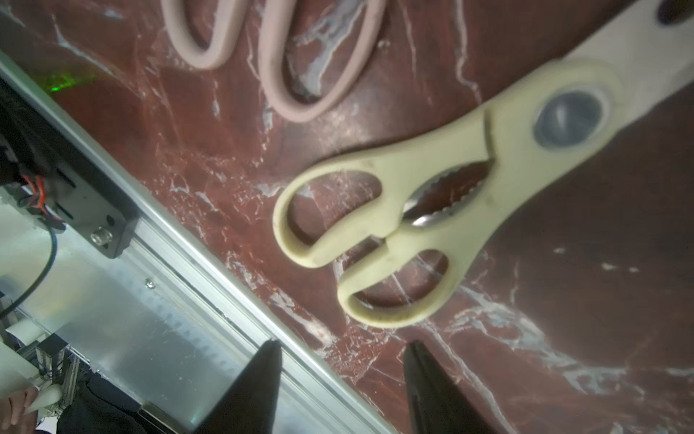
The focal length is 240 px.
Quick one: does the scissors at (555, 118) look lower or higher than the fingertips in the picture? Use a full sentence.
In the picture, the scissors at (555, 118) appears higher than the fingertips.
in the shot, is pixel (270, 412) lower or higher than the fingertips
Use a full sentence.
In the shot, pixel (270, 412) appears lower than the fingertips.
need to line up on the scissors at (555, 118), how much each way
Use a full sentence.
For a straight-on approach to the scissors at (555, 118), shift the end effector 5.4 cm right and 8.0 cm up.
